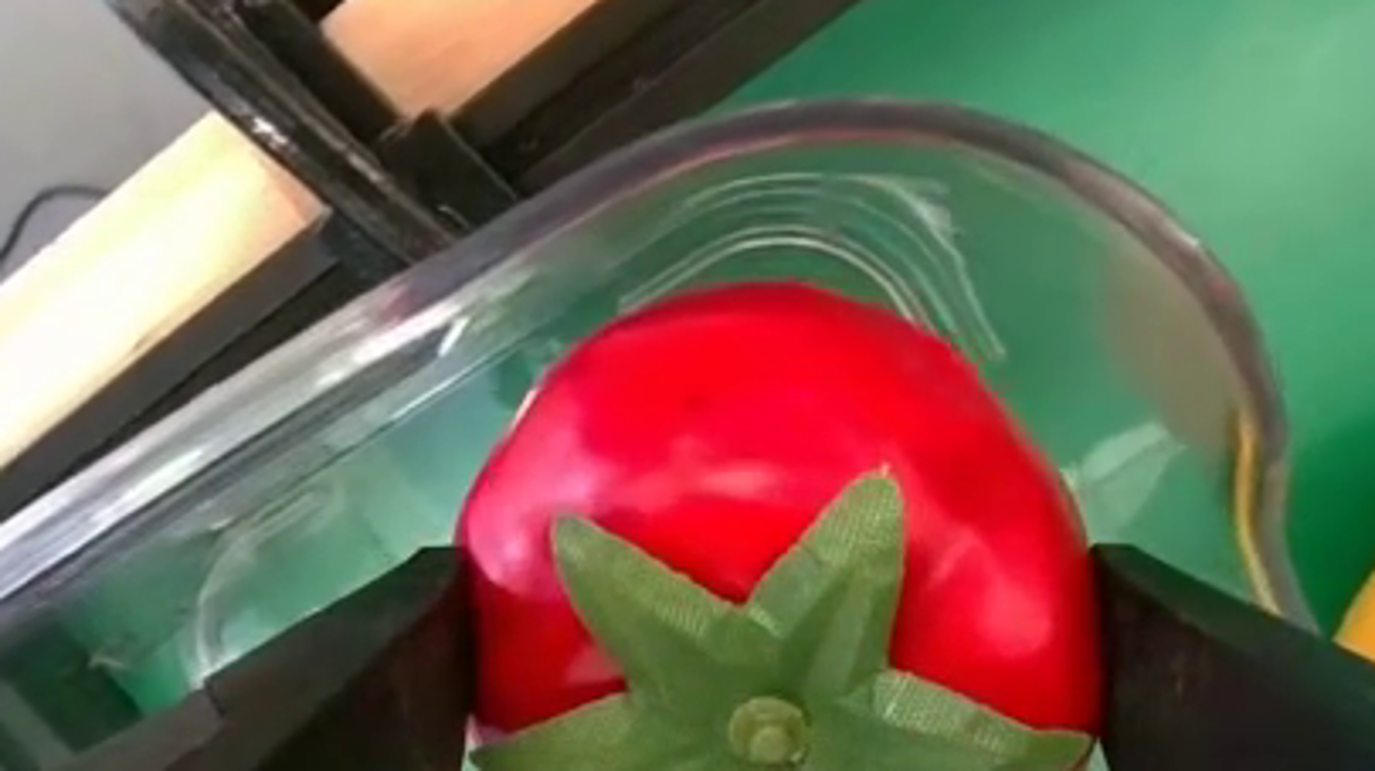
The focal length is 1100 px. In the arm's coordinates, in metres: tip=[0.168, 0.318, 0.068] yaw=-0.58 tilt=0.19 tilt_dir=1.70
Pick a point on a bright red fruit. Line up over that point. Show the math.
Bright red fruit: pixel (779, 626)
Going straight down, the gripper lands at: (788, 606)
Offset right in the image ≈ 0.000 m
Offset up in the image ≈ 0.007 m
Image right, in the arm's axes = (cos(yaw), sin(yaw)) = (cos(-0.58), sin(-0.58)) = (0.836, -0.548)
Image up, in the arm's axes = (-sin(yaw), cos(yaw)) = (0.548, 0.836)
Move = offset right × image right + offset up × image up = 0.000 × (0.836, -0.548) + 0.007 × (0.548, 0.836) = (0.004, 0.006) m
New position = tip + move = (0.168, 0.318) + (0.004, 0.006) = (0.172, 0.324) m
Distance to move = √(0.004² + 0.006²) = 0.007 m
Lined up to begin with (within 0.02 m)? 0.007 < 0.02, so yes
